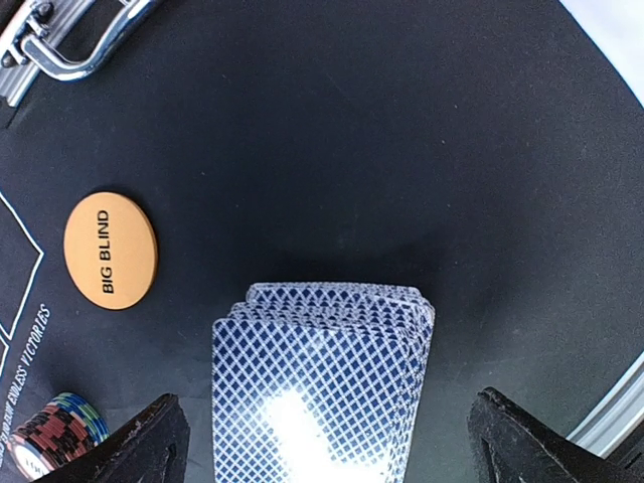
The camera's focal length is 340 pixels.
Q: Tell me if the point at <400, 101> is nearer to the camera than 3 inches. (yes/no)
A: no
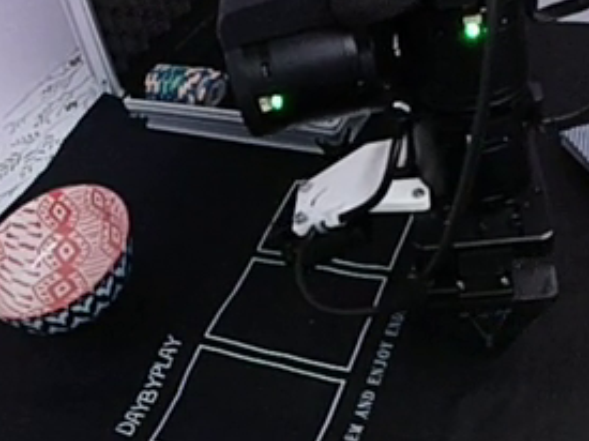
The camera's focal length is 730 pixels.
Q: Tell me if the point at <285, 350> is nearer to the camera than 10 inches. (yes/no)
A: no
